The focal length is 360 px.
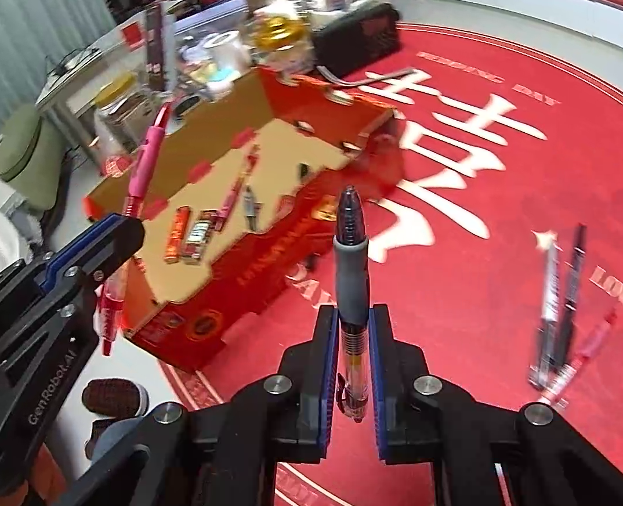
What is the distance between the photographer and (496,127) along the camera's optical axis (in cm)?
36.3

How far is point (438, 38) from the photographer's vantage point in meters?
0.530

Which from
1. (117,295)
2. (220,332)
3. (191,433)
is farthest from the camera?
(220,332)

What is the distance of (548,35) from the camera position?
3.732ft

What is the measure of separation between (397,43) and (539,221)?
16.15 inches

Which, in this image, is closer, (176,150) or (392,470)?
(392,470)

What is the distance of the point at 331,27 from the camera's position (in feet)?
1.498

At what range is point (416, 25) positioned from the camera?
58.3 centimetres

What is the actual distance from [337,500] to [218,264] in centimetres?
19.1

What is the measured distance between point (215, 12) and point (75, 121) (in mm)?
1031

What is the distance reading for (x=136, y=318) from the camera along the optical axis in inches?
11.05

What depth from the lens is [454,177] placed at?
340 millimetres

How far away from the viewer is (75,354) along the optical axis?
104 mm

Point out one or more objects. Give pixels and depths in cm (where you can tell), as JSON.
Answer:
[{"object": "grey-grip black pen", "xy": [351, 267], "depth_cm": 10.5}, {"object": "slipper", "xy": [112, 398]}, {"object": "box", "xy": [210, 291], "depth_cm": 26.5}]

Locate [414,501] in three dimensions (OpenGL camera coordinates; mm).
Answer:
(63, -172, -193)

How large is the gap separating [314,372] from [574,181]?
348mm

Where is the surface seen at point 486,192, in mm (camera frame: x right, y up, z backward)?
(171, 58, -317)

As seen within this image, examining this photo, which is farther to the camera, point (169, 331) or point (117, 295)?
point (169, 331)
